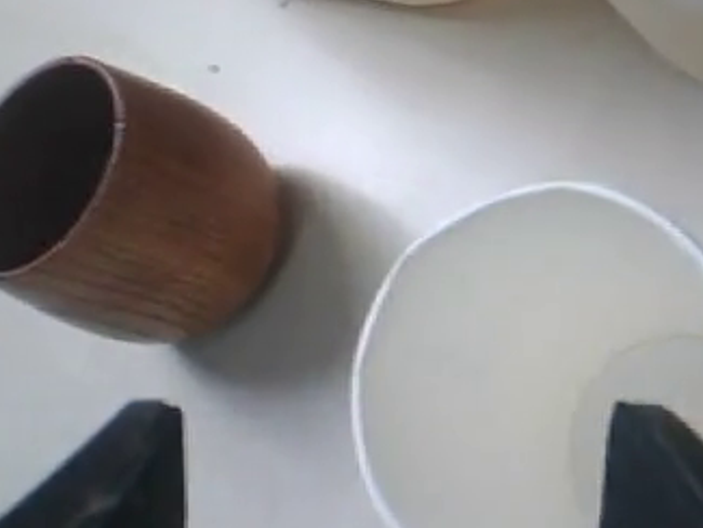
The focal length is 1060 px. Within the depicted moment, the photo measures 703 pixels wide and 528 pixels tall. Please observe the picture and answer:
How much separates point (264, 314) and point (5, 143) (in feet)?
0.298

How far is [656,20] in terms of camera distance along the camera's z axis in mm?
226

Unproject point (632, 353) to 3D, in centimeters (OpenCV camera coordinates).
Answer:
(6.7, 2.1, 25.2)

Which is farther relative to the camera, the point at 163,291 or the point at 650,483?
the point at 163,291

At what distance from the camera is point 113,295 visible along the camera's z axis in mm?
288

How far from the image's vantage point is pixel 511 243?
20.7 centimetres

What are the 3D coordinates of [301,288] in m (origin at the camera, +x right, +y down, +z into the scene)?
(-0.015, 0.007, 0.324)

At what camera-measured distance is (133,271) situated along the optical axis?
0.284 m

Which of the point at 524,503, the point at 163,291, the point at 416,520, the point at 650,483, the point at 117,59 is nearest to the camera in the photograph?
the point at 650,483

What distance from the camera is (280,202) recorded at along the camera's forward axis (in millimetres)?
341

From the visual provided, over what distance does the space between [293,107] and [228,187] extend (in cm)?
6.2

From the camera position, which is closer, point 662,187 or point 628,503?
point 628,503

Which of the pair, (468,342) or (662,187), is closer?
(468,342)

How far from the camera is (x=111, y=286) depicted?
11.22 inches

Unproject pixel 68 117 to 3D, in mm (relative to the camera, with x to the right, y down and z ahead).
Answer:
(-84, -44, 320)

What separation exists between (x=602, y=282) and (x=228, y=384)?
14.4 centimetres

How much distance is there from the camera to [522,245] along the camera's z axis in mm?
208

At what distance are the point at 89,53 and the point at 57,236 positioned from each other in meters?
0.125

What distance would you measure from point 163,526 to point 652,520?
48mm

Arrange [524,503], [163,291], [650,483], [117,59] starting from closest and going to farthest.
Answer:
1. [650,483]
2. [524,503]
3. [163,291]
4. [117,59]

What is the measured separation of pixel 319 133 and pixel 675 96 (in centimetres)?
11.7

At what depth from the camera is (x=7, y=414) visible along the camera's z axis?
38.4 cm

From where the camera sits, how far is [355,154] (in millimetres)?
329
